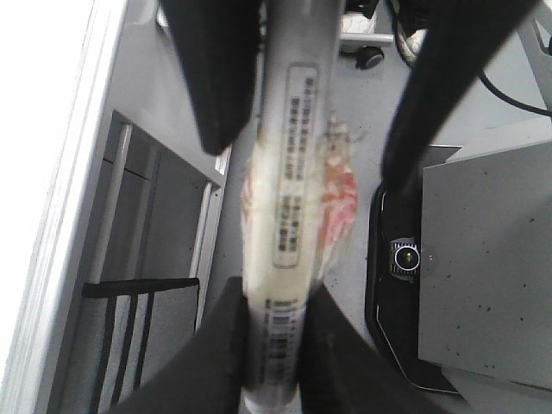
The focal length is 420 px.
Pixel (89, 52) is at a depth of 268 mm.
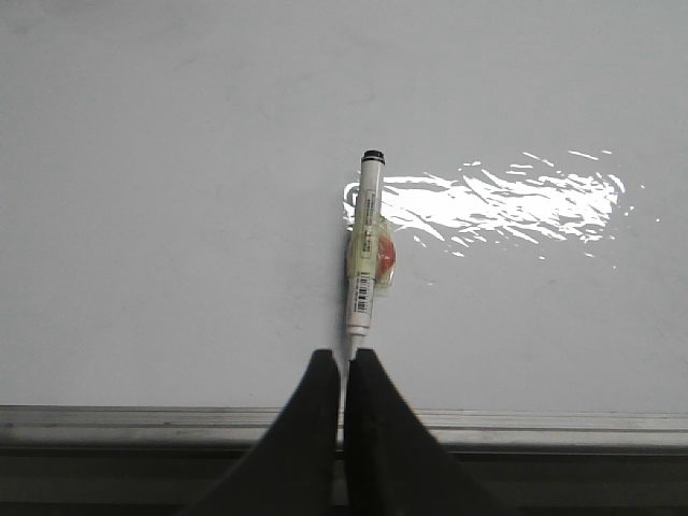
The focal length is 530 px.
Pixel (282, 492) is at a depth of 64 mm.
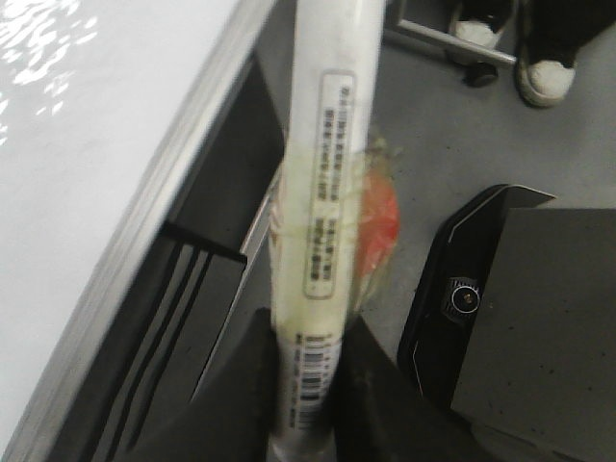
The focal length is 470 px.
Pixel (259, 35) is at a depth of 277 mm.
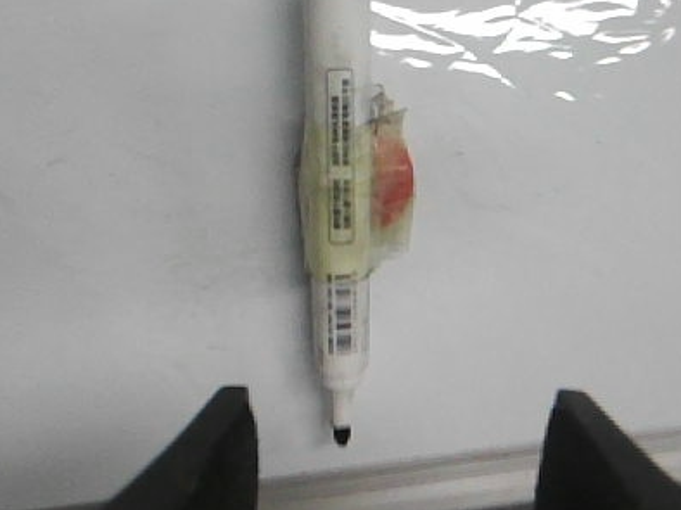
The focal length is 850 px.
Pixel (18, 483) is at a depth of 257 mm.
